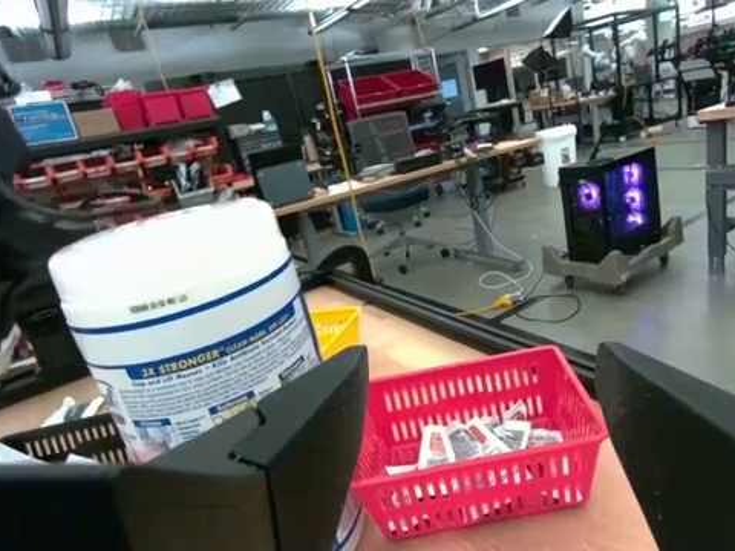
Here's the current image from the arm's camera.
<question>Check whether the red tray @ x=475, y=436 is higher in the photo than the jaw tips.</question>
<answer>no</answer>
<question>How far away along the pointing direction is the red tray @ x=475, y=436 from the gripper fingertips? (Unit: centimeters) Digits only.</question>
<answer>17.9</answer>
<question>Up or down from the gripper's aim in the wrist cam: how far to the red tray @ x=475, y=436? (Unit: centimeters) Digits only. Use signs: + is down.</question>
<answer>16.2</answer>
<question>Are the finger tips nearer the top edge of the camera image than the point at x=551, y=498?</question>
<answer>yes</answer>
